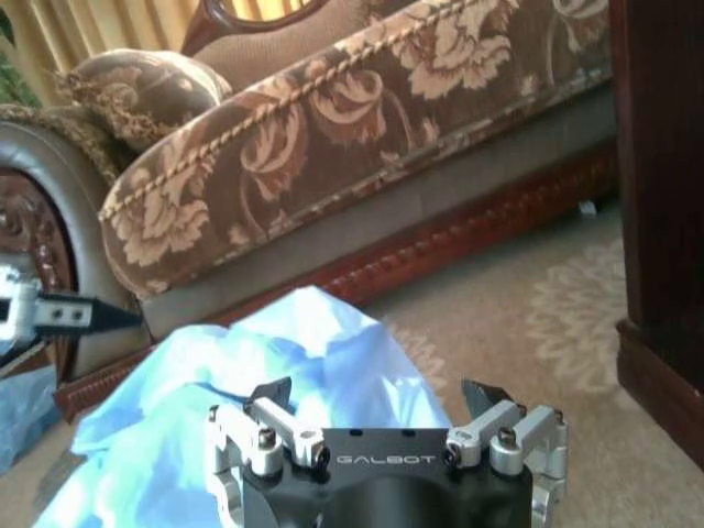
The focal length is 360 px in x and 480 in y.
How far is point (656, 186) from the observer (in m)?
0.41

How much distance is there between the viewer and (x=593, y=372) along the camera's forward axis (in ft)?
1.74

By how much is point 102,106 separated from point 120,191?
0.19 m

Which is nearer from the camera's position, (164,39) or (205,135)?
(205,135)

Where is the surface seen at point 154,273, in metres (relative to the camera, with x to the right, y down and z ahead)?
(-0.402, 0.004, 0.712)

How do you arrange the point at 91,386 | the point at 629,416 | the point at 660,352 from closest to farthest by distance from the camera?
the point at 660,352 < the point at 629,416 < the point at 91,386

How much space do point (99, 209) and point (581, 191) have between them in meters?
1.04

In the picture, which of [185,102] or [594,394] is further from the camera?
[185,102]

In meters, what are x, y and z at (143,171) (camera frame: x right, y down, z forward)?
(-0.417, -0.147, 0.699)

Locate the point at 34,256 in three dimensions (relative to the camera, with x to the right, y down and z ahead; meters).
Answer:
(-0.688, -0.022, 0.760)

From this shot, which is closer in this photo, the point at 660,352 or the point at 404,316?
the point at 660,352

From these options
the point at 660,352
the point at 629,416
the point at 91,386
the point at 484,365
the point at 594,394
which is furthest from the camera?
the point at 91,386

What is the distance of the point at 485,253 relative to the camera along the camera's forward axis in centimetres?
93.9

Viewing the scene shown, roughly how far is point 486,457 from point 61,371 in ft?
3.39

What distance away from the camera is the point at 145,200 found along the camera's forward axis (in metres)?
0.69

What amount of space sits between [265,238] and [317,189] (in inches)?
5.04

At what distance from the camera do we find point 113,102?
0.78 m

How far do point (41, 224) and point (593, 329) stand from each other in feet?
3.56

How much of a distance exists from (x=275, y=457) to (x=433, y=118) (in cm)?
61.0

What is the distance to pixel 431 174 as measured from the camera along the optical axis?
2.485 feet

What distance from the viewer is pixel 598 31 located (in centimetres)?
62.6

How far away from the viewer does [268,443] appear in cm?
12.4

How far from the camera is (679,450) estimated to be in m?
0.41
